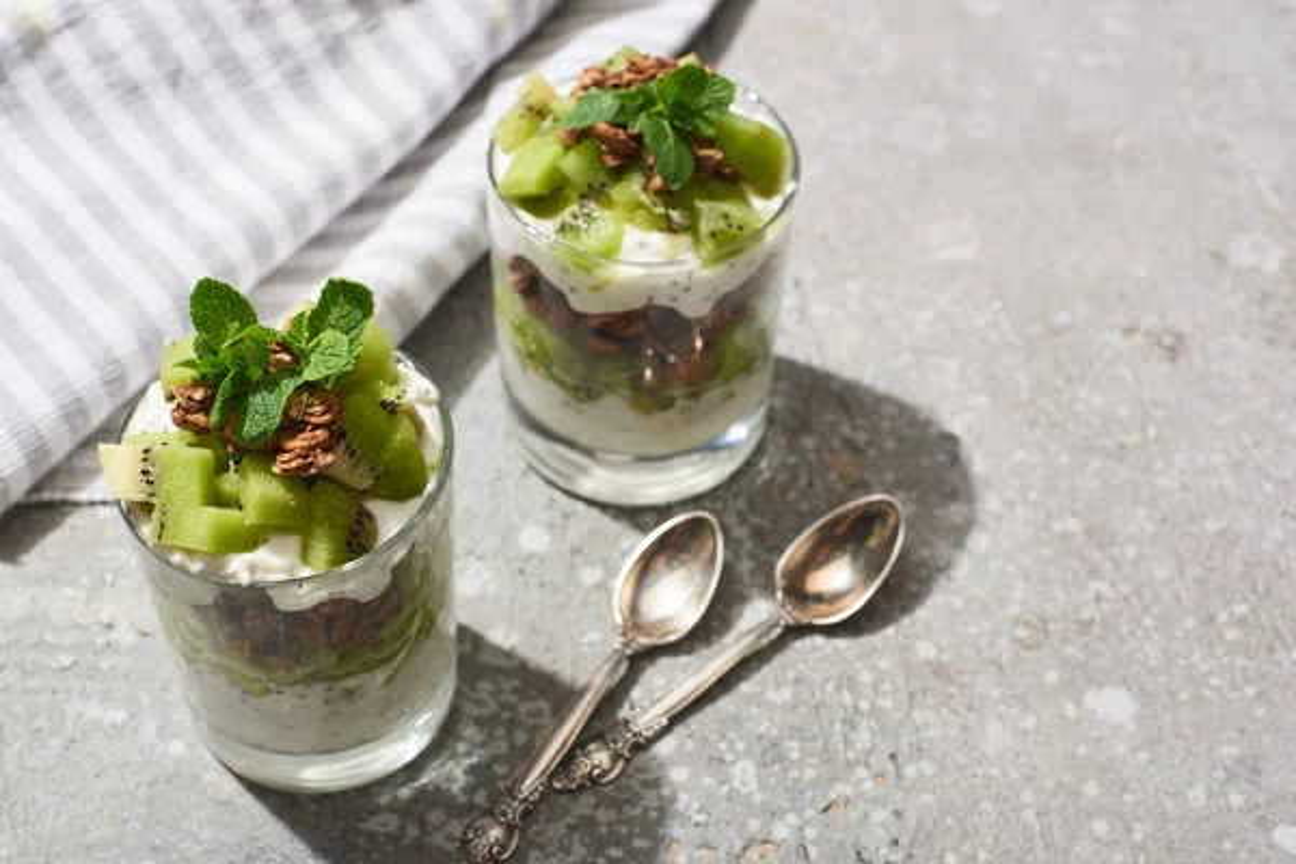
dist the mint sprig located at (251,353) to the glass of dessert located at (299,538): 4.2 centimetres
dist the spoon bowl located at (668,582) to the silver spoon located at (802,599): 3.6 centimetres
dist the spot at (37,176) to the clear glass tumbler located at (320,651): 21.3 centimetres
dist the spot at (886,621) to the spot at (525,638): 9.6 centimetres
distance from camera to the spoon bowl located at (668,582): 63.1 centimetres
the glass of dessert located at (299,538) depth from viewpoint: 51.7 centimetres
